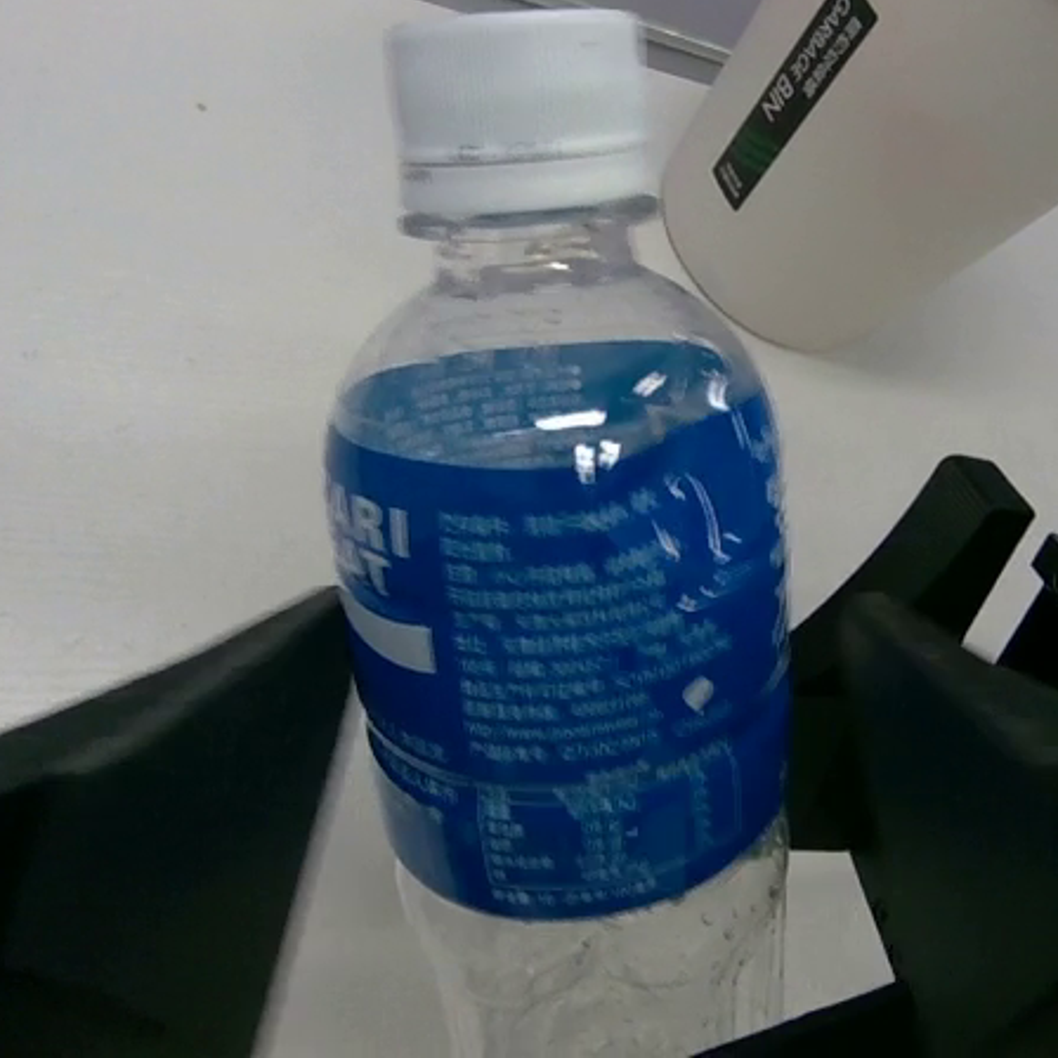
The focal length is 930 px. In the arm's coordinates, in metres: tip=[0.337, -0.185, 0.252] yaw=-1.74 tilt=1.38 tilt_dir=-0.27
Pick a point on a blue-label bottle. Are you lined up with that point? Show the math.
Blue-label bottle: at (565, 610)
Where the gripper would land if lowered vertically: (603, 611)
Offset right in the picture ≈ -0.020 m
Offset up in the picture ≈ -0.015 m
Picture right, in the arm's axes = (cos(yaw), sin(yaw)) = (cos(-1.74), sin(-1.74)) = (-0.168, -0.986)
Picture up, in the arm's axes = (-sin(yaw), cos(yaw)) = (0.986, -0.168)
Move = offset right × picture right + offset up × picture up = -0.020 × (-0.168, -0.986) + (-0.015) × (0.986, -0.168) = (-0.011, 0.022) m
New position = tip + move = (0.337, -0.185) + (-0.011, 0.022) = (0.326, -0.163) m
Distance to move = √((-0.011)² + 0.022²) = 0.025 m
Lined up (within 0.02 m)? 0.025 ≥ 0.02, so no
